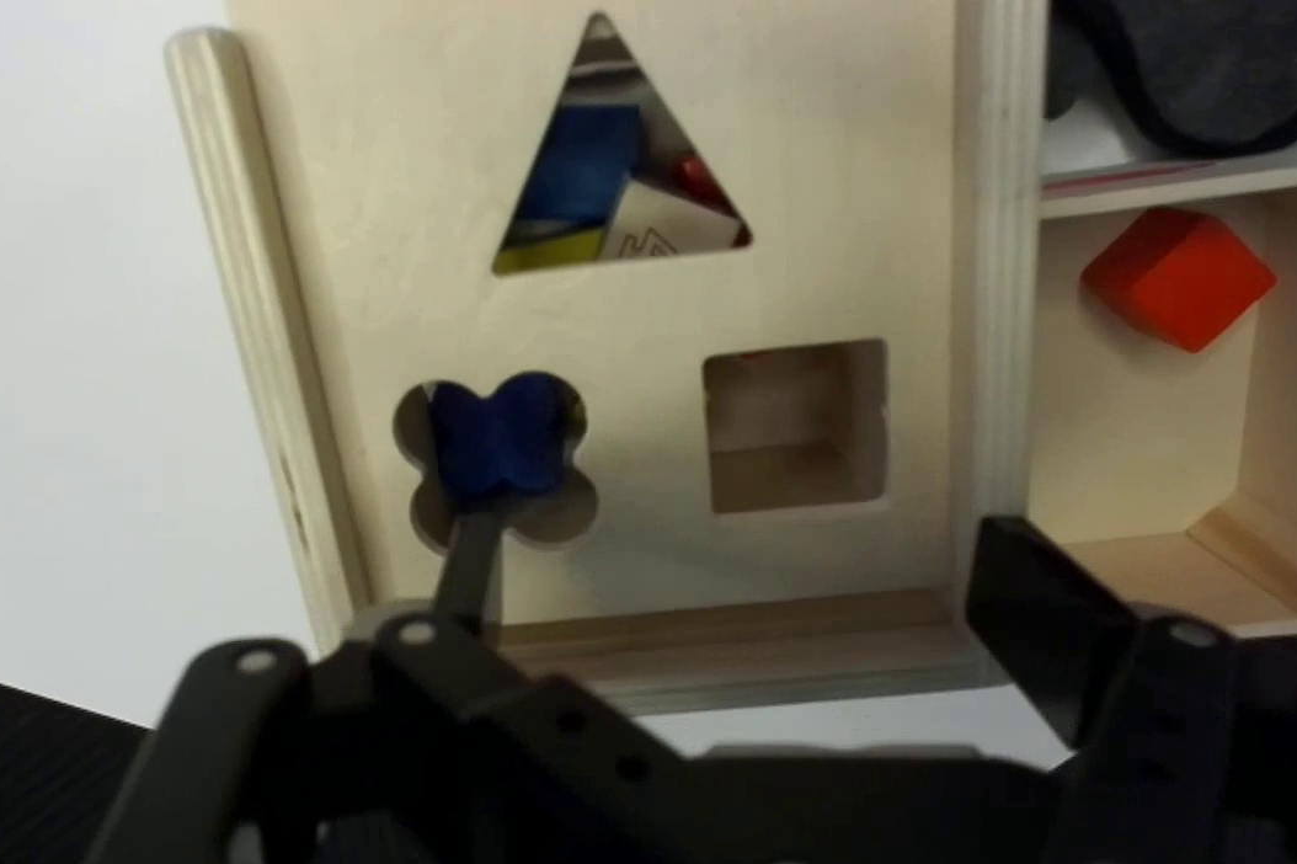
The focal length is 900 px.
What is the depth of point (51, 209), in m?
0.30
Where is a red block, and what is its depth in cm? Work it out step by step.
Pixel: (1177, 275)
Endpoints: (1128, 228), (1227, 326)
Span in the image = sqrt((1227 - 1128)^2 + (326 - 228)^2) = 139 px
Actual span: about 3.9 cm
Distance from the camera = focal length * actual span / span in the image = 900 * 3.9 / 139 = 25.3 cm
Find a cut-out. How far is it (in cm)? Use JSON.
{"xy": [624, 198], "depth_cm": 16.6}
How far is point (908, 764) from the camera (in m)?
0.10
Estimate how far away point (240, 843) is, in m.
0.08
